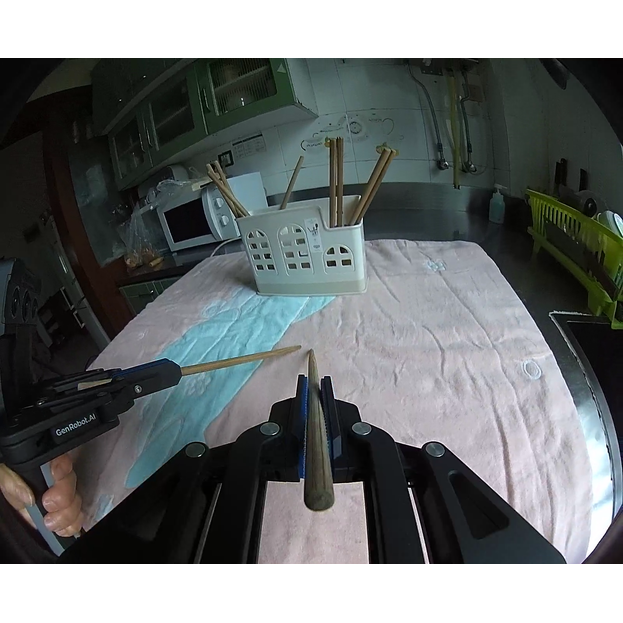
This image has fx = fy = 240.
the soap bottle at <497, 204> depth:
63.9 centimetres
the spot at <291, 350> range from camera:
29.1 centimetres
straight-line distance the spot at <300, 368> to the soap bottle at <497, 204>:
98.1 centimetres
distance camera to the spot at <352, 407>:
9.8 centimetres
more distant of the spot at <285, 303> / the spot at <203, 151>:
the spot at <203, 151>
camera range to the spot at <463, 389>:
19.7 centimetres
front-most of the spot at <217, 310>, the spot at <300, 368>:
the spot at <300, 368>
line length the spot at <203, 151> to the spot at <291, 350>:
124.7 centimetres
